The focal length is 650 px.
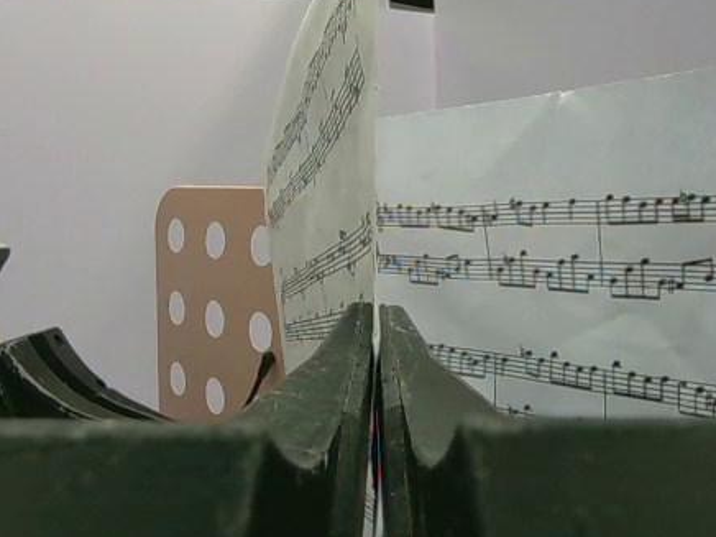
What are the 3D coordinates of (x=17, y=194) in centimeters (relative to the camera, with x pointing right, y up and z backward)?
(-34.5, 7.5, -66.5)

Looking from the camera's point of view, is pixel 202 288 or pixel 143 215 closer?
pixel 202 288

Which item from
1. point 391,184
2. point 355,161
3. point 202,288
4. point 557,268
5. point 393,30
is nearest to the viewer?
point 355,161

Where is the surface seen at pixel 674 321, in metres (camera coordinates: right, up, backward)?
(0.097, -0.016, -0.195)

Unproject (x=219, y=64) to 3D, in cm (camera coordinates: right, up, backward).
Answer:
(-16.4, 24.2, -76.4)

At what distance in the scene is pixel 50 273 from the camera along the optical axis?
685 mm

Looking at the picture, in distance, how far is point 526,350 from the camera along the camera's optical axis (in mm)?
231

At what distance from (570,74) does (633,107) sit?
1.412ft

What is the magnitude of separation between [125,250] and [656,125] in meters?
0.632

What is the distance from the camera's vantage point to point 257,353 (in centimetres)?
33.4

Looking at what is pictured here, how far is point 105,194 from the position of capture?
0.708 meters

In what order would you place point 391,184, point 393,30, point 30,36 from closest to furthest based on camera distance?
point 391,184, point 30,36, point 393,30

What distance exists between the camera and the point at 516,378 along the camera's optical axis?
0.234 meters

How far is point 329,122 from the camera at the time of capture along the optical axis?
0.479 ft

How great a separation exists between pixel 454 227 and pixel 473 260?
15 mm

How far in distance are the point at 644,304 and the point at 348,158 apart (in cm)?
11.7

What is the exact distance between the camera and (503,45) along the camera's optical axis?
669mm

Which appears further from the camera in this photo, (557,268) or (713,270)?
(557,268)

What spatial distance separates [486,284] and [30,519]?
21.7 cm

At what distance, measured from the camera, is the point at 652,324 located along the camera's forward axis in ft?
0.653

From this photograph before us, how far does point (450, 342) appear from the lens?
0.253 metres

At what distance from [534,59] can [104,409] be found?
51.1cm

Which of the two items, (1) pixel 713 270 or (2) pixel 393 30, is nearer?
(1) pixel 713 270
